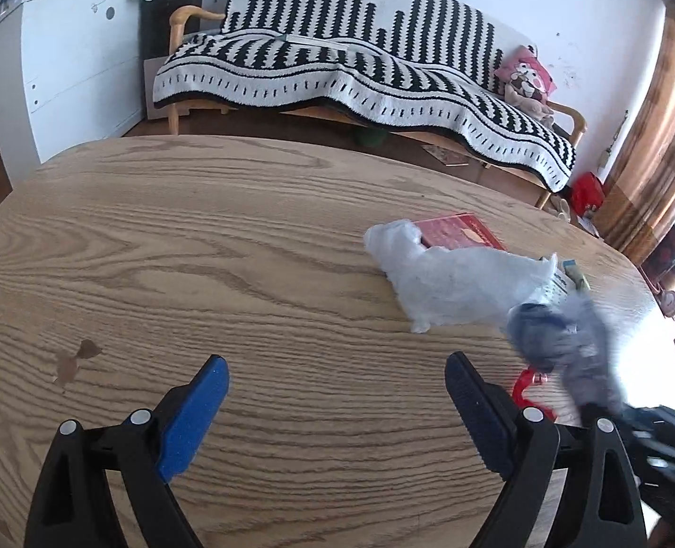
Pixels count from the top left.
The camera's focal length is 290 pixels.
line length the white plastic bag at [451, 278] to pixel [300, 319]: 0.092 m.
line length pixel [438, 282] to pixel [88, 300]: 0.228 m.
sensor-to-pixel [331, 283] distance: 0.193 m.
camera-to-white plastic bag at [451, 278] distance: 0.160 m.
